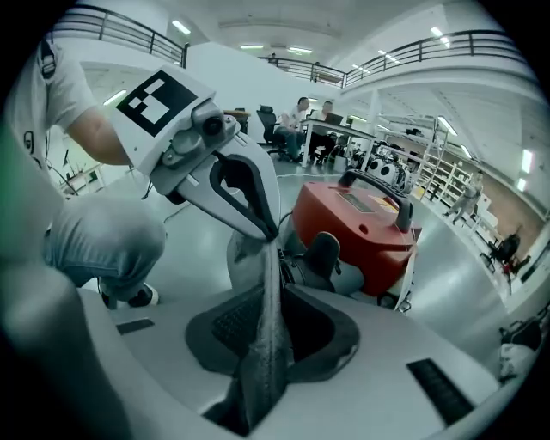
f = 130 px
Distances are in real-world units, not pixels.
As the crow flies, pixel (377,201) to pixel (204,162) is 273 mm.
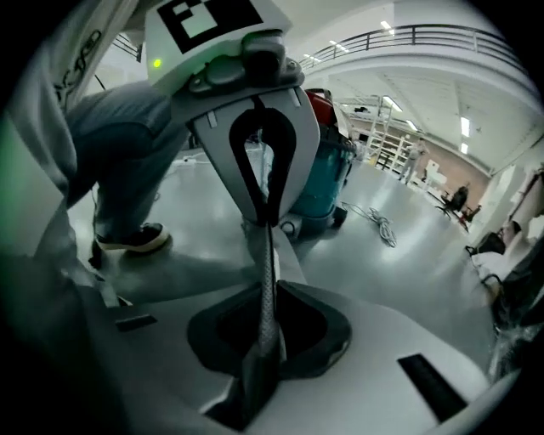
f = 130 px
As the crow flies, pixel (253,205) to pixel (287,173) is 41 mm.
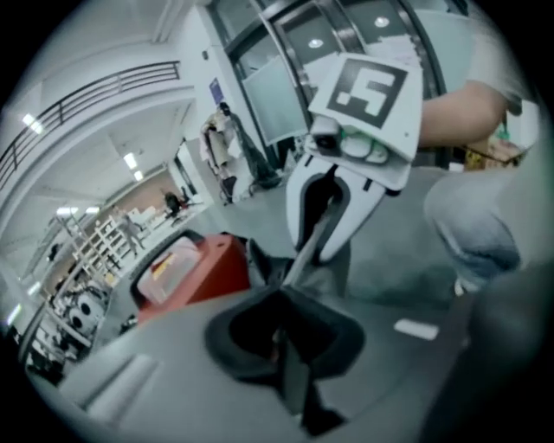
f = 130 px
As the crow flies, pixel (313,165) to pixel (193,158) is 3159 mm.
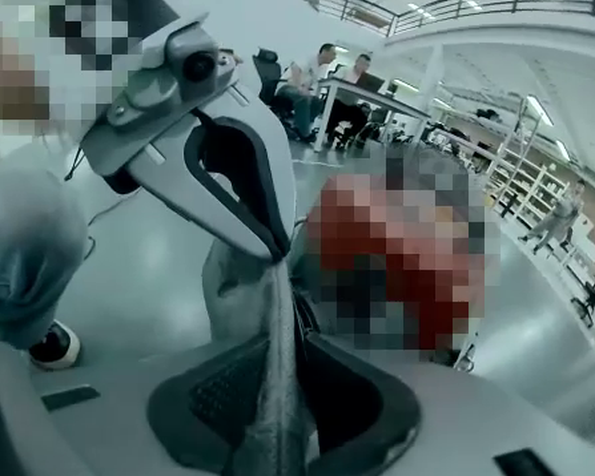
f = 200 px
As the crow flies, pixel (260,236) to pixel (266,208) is 19 mm.
